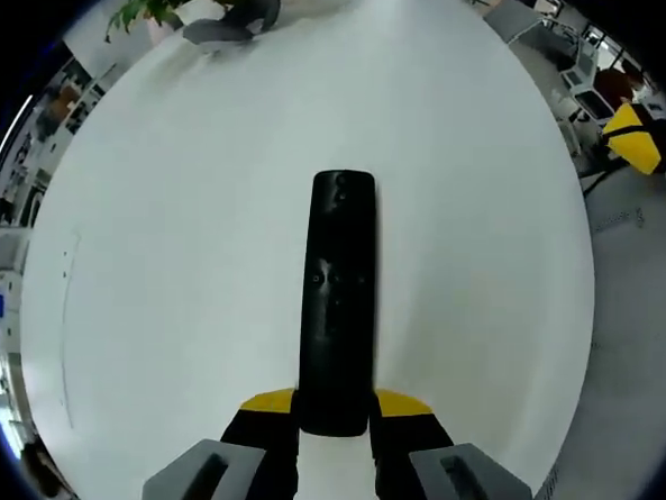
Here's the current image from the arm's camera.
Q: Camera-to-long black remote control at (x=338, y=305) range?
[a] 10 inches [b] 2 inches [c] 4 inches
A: [c]
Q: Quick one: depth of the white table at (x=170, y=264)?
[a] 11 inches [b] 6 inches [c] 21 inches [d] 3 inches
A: [b]
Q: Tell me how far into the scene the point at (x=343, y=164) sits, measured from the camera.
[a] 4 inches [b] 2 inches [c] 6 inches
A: [c]
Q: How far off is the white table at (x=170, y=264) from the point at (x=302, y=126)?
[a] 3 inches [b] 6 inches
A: [b]
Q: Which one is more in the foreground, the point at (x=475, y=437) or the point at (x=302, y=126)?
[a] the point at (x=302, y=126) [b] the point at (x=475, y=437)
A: [b]
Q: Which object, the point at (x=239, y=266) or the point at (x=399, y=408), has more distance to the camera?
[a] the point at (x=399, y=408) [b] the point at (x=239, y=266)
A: [b]
